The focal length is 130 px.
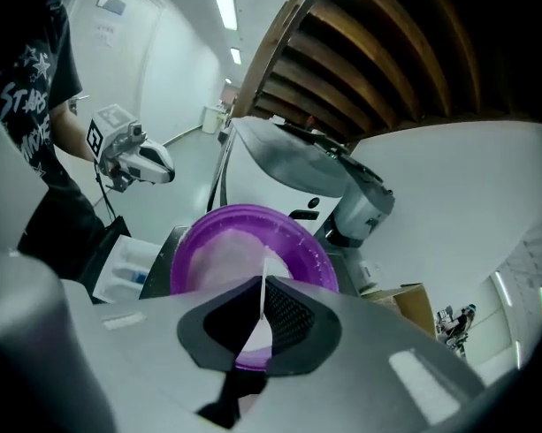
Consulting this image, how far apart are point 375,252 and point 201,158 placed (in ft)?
9.609

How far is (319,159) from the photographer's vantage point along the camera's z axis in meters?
0.370

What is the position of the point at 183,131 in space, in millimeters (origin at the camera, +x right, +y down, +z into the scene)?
(-1984, -1932, 2366)

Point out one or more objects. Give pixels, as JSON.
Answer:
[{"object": "tub", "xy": [207, 250]}, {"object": "thin spoon handle", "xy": [263, 277]}]

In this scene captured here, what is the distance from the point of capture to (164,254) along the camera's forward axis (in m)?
0.216

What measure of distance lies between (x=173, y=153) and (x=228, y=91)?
8.625ft

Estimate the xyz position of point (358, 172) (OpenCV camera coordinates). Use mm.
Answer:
(602, -296, 798)

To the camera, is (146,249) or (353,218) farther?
(353,218)

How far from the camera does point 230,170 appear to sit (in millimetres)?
498

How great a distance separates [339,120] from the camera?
3.976 ft

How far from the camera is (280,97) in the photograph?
40.00 inches

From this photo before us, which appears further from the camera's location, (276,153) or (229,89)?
(229,89)

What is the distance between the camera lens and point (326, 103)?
99.3cm

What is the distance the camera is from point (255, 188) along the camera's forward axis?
1.356 feet

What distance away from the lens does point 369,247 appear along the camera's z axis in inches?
44.64

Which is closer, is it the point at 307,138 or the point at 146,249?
the point at 146,249

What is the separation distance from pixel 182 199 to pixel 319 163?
164.2 cm

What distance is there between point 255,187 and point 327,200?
0.285 metres
